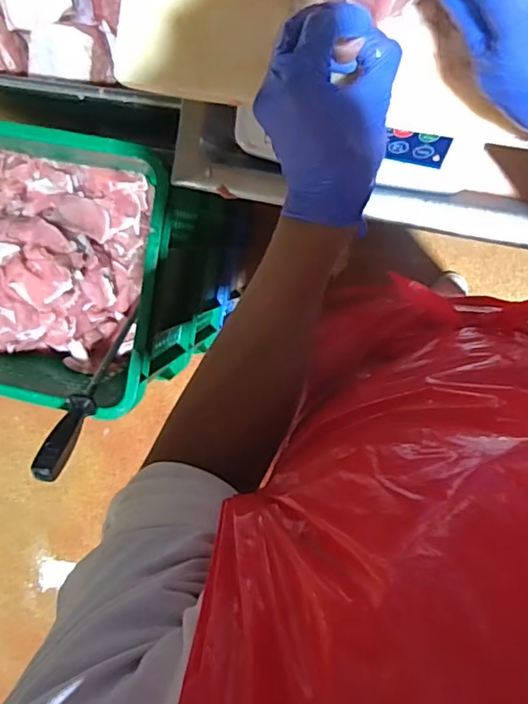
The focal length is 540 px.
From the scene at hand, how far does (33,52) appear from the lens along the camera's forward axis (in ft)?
2.819

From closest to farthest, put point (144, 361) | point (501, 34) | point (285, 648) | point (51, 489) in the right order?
1. point (285, 648)
2. point (501, 34)
3. point (144, 361)
4. point (51, 489)

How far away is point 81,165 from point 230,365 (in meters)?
0.625

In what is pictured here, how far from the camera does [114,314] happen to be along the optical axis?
933mm

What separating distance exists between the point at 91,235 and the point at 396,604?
80.7cm

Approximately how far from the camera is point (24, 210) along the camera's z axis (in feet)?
2.730

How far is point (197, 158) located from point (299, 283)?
9.90 inches

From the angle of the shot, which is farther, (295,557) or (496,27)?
(496,27)

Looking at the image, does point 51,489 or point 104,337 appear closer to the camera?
point 104,337

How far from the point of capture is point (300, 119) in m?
0.326

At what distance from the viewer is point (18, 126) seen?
2.217 feet

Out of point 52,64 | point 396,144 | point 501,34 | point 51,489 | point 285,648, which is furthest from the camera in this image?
point 51,489

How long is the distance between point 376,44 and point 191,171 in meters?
0.275

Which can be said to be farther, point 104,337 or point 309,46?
point 104,337

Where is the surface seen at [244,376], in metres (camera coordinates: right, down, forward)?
(-0.014, 0.018, 0.396)

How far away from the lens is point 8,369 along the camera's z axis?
815mm

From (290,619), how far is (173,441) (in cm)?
22.7

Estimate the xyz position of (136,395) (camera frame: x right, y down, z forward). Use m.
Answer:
(-0.174, 0.059, 0.738)

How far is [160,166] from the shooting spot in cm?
67.5

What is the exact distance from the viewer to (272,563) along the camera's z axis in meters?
0.209

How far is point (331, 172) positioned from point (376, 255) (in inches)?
44.49

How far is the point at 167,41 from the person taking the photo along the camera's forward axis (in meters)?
0.397

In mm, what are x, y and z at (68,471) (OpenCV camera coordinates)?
(-598, 364, 1652)
